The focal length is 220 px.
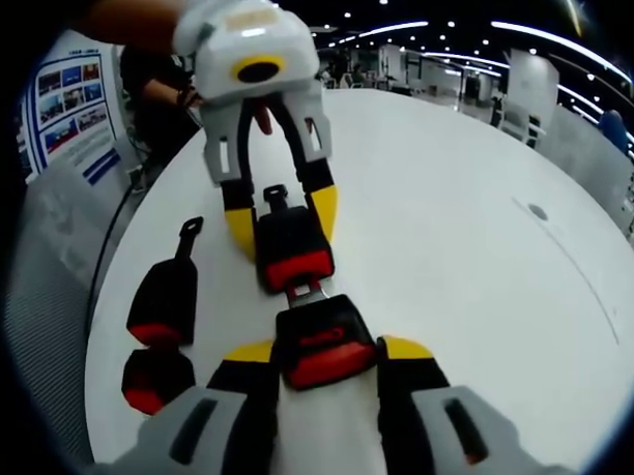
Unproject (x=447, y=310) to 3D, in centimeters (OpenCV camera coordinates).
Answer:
(9.3, 5.2, 13.0)

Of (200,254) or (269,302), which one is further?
(200,254)

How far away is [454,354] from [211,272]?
0.654 feet

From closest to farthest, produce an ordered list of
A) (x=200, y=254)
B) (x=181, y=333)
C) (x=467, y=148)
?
(x=181, y=333), (x=200, y=254), (x=467, y=148)

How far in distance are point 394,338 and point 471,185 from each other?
0.272 m

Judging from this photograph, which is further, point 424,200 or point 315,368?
point 424,200

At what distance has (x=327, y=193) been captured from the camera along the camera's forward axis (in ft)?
0.546

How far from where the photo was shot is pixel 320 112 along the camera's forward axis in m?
0.147

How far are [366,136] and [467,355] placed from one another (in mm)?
418

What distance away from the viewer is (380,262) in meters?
0.170

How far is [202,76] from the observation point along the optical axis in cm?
8.4

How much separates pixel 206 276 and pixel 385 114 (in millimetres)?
665

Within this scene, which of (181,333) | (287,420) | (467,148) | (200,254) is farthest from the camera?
(467,148)

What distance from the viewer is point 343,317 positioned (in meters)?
0.113

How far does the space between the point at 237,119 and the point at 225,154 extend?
0.028m

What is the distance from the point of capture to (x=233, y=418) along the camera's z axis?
4.3 centimetres

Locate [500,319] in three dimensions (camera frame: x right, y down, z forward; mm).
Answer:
(142, 62, 115)

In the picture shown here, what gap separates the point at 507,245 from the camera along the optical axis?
16.6 centimetres

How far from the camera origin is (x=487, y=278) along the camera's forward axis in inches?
5.64

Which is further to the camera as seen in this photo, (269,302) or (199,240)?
(199,240)

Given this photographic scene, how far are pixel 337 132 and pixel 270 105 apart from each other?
12.35 inches

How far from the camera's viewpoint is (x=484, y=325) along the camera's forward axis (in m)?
0.115

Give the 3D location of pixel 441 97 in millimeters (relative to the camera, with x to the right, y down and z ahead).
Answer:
(3190, -3655, 4106)
